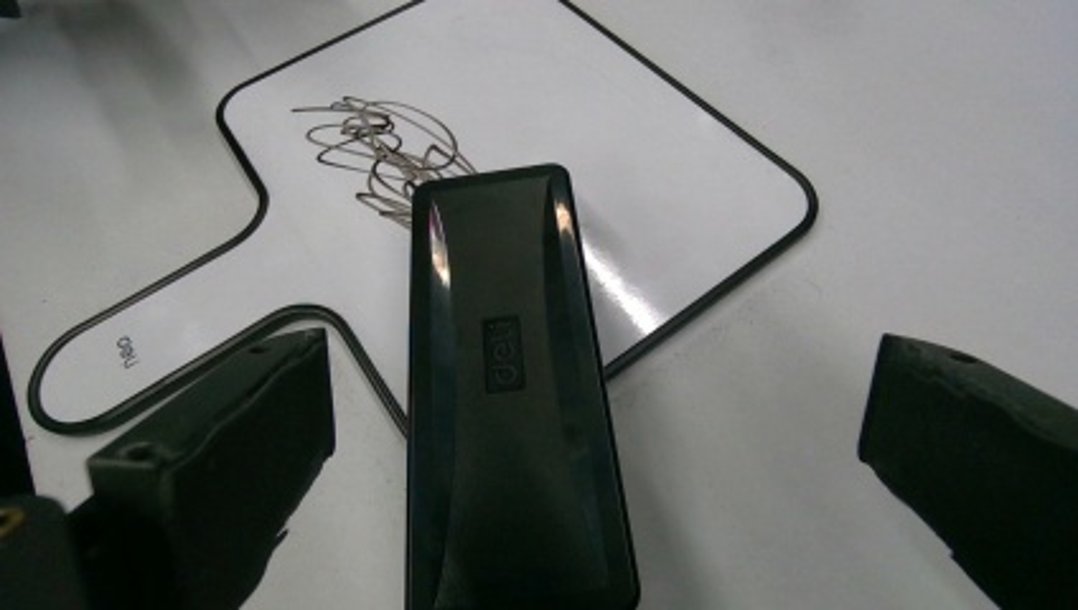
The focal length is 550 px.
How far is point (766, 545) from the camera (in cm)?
14.3
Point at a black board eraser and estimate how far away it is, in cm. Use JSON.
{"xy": [517, 517], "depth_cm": 12.1}
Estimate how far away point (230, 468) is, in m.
0.063
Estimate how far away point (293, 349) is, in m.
0.078
